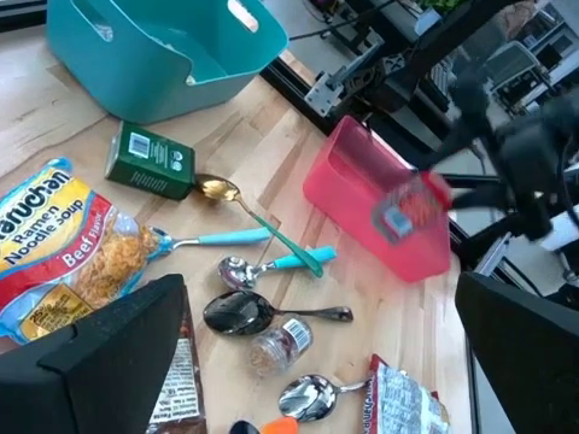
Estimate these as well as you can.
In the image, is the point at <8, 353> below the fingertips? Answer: Yes.
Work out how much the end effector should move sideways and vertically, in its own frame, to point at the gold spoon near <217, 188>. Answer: Left by 9 centimeters, down by 6 centimeters.
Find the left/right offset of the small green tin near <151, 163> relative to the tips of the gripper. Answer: Left by 14 centimeters.
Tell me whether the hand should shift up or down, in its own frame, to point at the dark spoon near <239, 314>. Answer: Down.
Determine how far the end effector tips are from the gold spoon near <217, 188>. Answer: Roughly 35 centimeters.
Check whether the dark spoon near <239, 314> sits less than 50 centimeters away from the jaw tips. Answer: Yes.
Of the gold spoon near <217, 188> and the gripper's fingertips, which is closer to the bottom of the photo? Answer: The gripper's fingertips.
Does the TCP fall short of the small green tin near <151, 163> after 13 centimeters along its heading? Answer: Yes.
